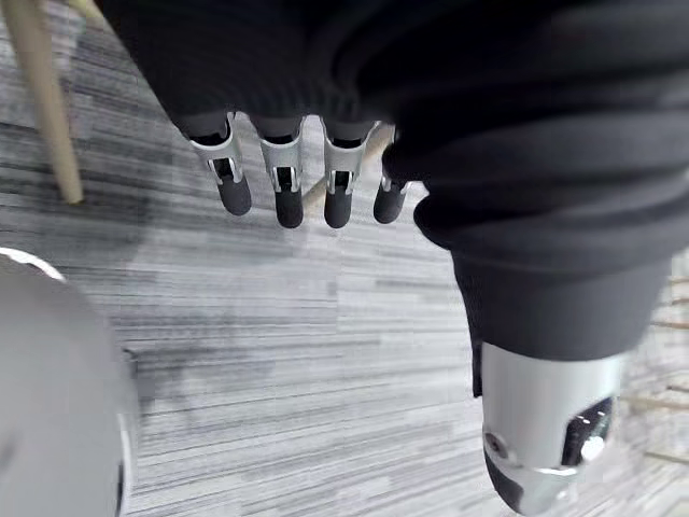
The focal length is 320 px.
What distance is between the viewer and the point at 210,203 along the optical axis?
0.603 meters

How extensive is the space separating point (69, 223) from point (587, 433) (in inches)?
25.66

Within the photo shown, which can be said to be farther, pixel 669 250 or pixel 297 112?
pixel 297 112

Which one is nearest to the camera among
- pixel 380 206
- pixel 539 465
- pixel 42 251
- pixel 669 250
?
pixel 669 250

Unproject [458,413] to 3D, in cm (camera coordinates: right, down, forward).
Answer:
(27.3, 37.1, 84.4)

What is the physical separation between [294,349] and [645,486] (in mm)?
1661

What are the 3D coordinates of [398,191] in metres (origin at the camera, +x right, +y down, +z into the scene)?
(0.024, -0.041, 0.171)

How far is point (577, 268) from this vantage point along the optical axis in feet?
0.178

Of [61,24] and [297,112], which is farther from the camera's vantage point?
[61,24]

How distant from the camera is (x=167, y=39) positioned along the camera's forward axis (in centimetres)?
8.1

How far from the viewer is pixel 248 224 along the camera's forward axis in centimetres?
63.3

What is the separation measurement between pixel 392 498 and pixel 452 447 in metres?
0.201

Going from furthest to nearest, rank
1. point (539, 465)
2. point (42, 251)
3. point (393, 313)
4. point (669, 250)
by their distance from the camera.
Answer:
1. point (393, 313)
2. point (42, 251)
3. point (539, 465)
4. point (669, 250)

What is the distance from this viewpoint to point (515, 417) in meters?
0.080

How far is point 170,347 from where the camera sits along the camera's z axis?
545 mm

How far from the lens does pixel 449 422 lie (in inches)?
32.51

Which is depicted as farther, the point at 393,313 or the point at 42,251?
the point at 393,313

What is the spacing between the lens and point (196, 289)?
0.574 m

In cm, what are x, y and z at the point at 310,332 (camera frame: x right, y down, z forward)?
(-8.6, 13.0, 67.0)

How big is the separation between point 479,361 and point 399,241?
0.743 metres

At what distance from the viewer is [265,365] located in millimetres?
617

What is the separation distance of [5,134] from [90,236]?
18.3 centimetres

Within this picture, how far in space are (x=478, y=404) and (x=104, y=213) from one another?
93.8 cm
